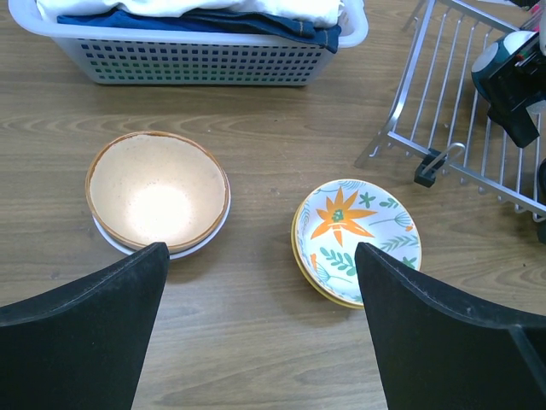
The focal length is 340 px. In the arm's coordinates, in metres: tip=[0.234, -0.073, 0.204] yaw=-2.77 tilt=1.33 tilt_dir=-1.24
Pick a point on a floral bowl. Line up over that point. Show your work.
Floral bowl: at (345, 213)
Where the gripper would land: (234, 315)
Error right in the picture ≈ 0.108 m
Error up in the picture ≈ 0.101 m
Picture right, in the arm's axes = (cos(yaw), sin(yaw)) = (cos(-2.77), sin(-2.77)) = (-0.932, -0.363)
Picture up, in the arm's axes = (-sin(yaw), cos(yaw)) = (0.363, -0.932)
Move = error right · picture right + error up · picture up = 0.108 · (-0.932, -0.363) + 0.101 · (0.363, -0.932) = (-0.064, -0.133) m
Target = tip + move = (0.234, -0.073) + (-0.064, -0.133) = (0.170, -0.206) m
Length of the move = √((-0.064)² + (-0.133)²) = 0.148 m
Lined up before the move (within 0.02 m)? 0.148 ≥ 0.02, so no
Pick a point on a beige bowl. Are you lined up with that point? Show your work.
Beige bowl: at (156, 187)
Where the gripper would land: (234, 315)
Error right in the picture ≈ -0.083 m
Error up in the picture ≈ 0.111 m
Picture right, in the arm's axes = (cos(yaw), sin(yaw)) = (cos(-2.77), sin(-2.77)) = (-0.932, -0.363)
Picture up, in the arm's axes = (-sin(yaw), cos(yaw)) = (0.363, -0.932)
Move = error right · picture right + error up · picture up = -0.083 · (-0.932, -0.363) + 0.111 · (0.363, -0.932) = (0.118, -0.073) m
Target = tip + move = (0.234, -0.073) + (0.118, -0.073) = (0.352, -0.146) m
Length of the move = √(0.118² + (-0.073)²) = 0.139 m
Lined up (within 0.02 m)? 0.139 ≥ 0.02, so no
